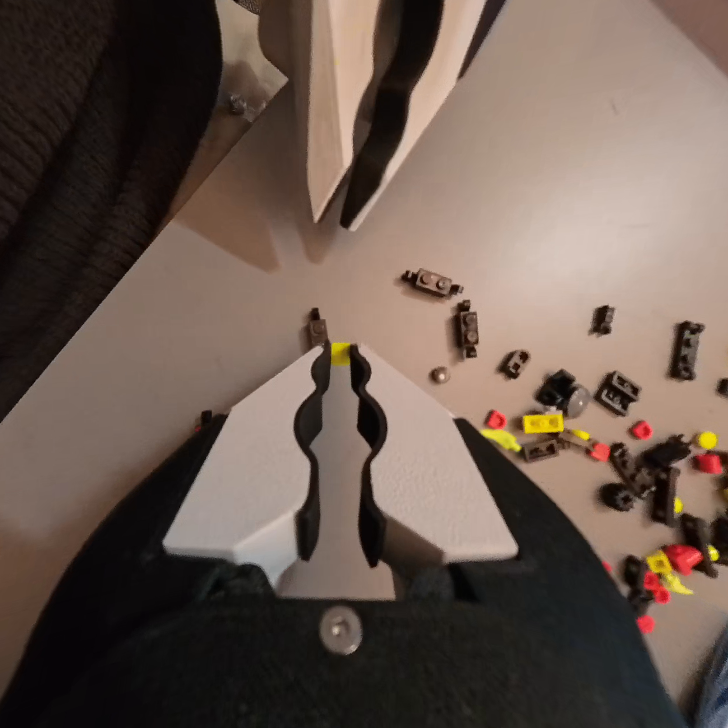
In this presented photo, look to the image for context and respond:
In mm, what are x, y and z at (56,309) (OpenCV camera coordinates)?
(-145, -25, 163)

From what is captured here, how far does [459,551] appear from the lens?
6.4cm

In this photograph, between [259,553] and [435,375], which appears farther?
[435,375]

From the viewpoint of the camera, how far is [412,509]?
0.070m

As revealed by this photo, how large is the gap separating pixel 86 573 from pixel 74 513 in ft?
0.436

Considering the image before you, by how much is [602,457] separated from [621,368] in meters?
0.045

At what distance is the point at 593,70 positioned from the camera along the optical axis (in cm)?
19.6

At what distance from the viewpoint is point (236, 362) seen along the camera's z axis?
0.166m

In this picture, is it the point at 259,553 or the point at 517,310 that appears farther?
the point at 517,310

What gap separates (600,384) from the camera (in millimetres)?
187

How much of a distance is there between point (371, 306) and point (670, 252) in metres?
0.154

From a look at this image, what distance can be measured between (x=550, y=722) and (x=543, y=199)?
0.202m

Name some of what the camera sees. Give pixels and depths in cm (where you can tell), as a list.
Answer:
- small yellow brick (340, 353)
- stud (316, 327): 16.6 cm

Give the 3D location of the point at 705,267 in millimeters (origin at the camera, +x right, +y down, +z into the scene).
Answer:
(171, -48, 197)

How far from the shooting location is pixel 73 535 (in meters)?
0.152

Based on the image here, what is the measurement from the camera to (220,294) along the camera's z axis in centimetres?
16.7

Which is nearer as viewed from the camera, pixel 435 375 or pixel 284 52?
pixel 284 52

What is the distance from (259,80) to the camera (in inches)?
9.13
